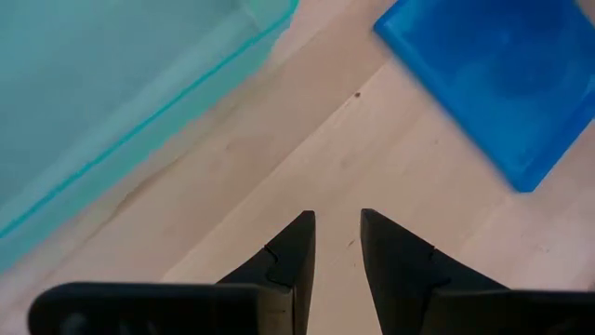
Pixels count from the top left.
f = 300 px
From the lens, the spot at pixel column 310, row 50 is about 21.3 centimeters away.
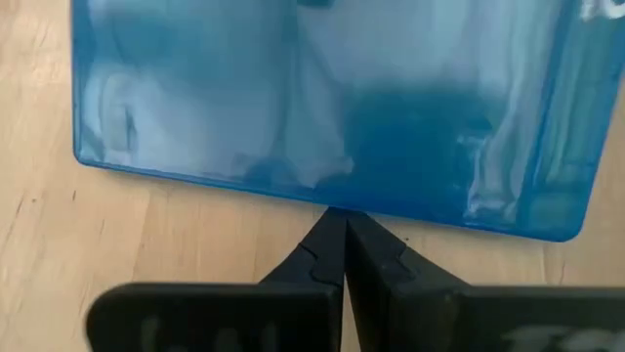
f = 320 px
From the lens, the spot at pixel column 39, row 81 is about 13.9 centimeters away.
